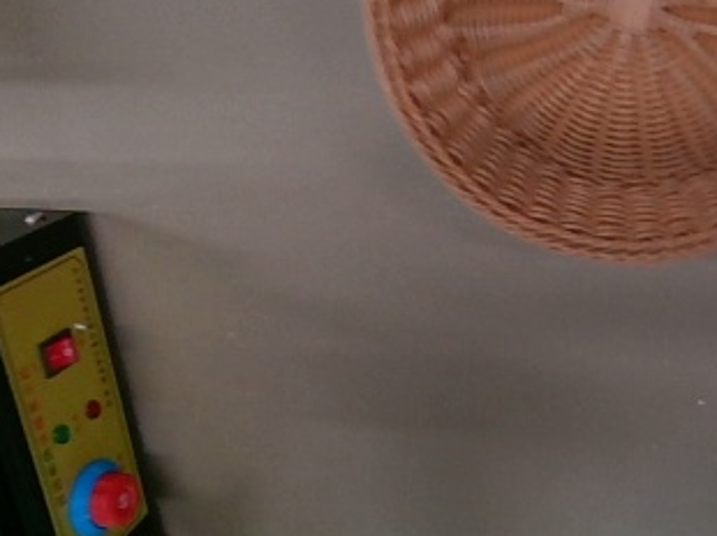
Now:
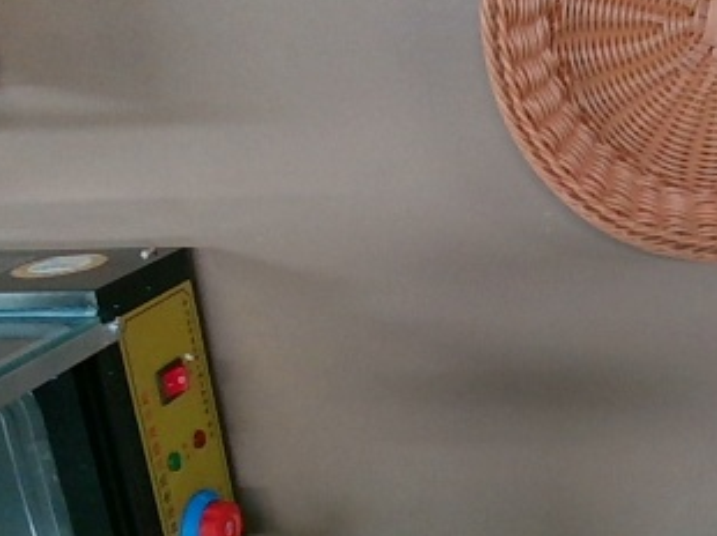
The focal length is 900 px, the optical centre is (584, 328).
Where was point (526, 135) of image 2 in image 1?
[411, 120]
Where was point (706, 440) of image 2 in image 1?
[612, 436]
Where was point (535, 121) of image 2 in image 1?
[423, 105]
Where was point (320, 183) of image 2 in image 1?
[213, 152]
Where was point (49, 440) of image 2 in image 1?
out of view
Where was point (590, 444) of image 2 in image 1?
[495, 433]
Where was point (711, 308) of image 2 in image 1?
[618, 303]
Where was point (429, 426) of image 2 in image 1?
[331, 405]
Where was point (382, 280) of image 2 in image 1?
[281, 256]
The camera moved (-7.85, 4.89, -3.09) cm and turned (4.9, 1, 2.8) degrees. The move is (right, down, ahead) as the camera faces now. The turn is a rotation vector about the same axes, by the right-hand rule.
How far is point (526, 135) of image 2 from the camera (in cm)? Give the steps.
In image 1: (411, 120)
Lens distortion: small
Without the rotation = (411, 120) rotated by (-4.9, -1, -2.8) degrees = (389, 208)
Parallax in x = 389 - 526 = -137 px
Pixels from centre = 389 - 584 = -195 px
Depth = (focal length * move right - pixels from centre * move ahead) / parallax = (900 * (-7.85) - (-195) * (-3.09)) / (-137) = (-7065 - 602.55) / (-137) = -7667.55 / (-137) = 56.0 cm
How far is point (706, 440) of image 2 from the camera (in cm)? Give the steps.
In image 1: (612, 436)
Lens distortion: small
Without the rotation = (612, 436) rotated by (-4.9, -1, -2.8) degrees = (604, 514)
Parallax in x = 604 - 706 = -102 px
Pixels from centre = 604 - 584 = 20 px
Depth = (focal length * move right - pixels from centre * move ahead) / parallax = (900 * (-7.85) - 20 * (-3.09)) / (-102) = (-7065 - (-61.8)) / (-102) = -7003.2 / (-102) = 68.7 cm
